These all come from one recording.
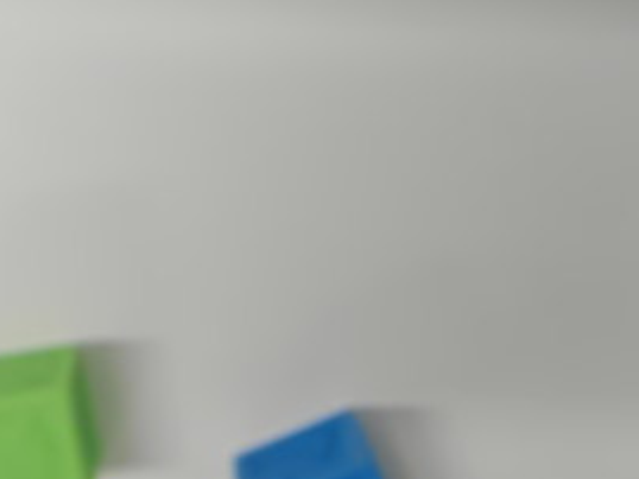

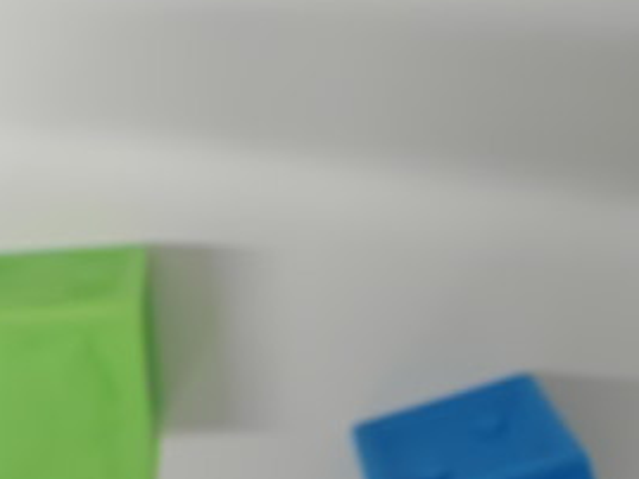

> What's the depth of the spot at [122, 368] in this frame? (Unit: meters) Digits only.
0.28
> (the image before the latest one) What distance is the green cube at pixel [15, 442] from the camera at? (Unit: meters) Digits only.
0.43
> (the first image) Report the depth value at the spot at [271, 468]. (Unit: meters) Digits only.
0.47
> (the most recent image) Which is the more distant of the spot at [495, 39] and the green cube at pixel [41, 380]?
spot at [495, 39]
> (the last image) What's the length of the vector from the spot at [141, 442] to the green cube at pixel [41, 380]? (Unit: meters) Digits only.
0.03
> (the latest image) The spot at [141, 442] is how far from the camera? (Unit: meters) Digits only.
0.29
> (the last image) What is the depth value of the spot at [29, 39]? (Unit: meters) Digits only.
0.31
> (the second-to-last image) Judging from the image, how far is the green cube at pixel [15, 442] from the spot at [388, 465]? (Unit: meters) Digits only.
0.16
